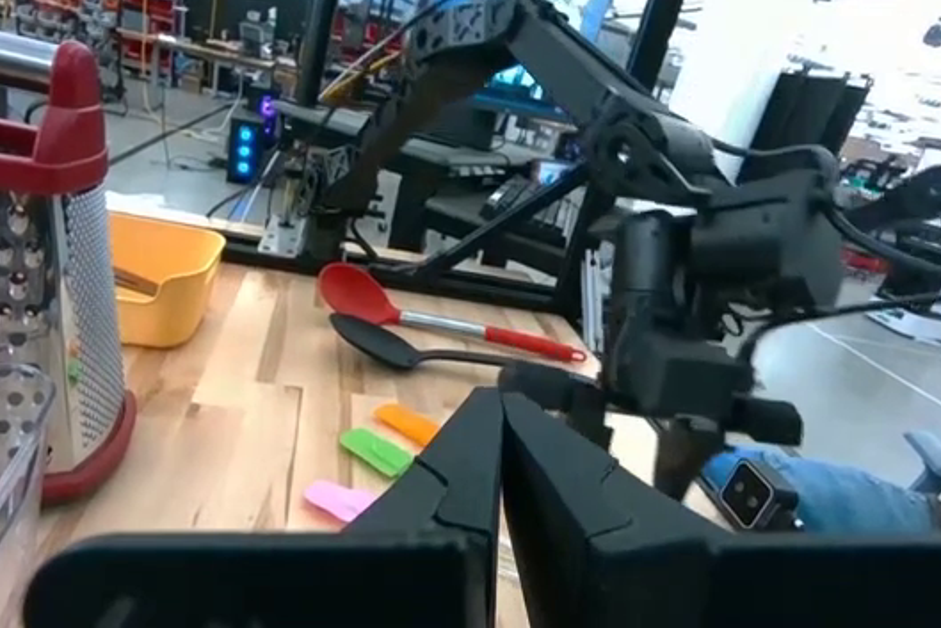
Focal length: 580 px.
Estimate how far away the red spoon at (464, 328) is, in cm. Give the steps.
True size ≈ 24.7 cm
Edge pixels: (319, 280), (560, 360)
Size in pixels = √((560 - 319)² + (360 - 280)²) = 254 px
Distance = focal length × true size / size in pixels = 580 × 24.7 / 254 = 56.4 cm
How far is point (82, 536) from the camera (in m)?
0.284
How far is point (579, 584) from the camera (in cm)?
6.2
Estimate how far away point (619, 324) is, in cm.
33.6
